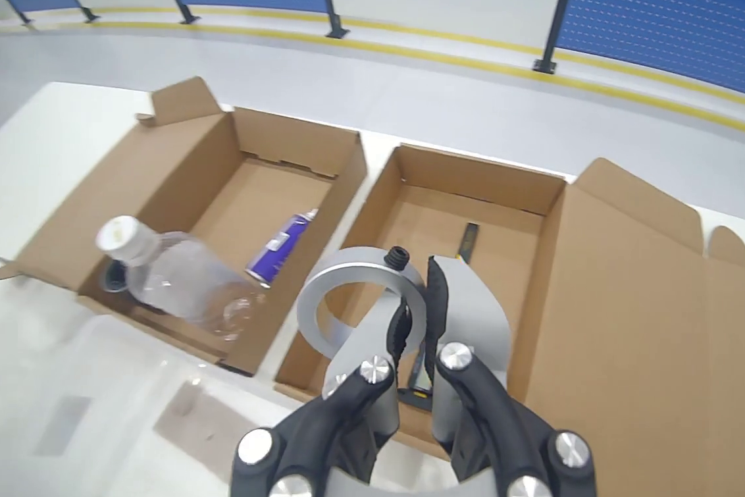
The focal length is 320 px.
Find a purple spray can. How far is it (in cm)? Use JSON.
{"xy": [283, 247], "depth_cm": 36.2}
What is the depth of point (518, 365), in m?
0.308
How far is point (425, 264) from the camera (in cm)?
39.1
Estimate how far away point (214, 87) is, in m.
2.042
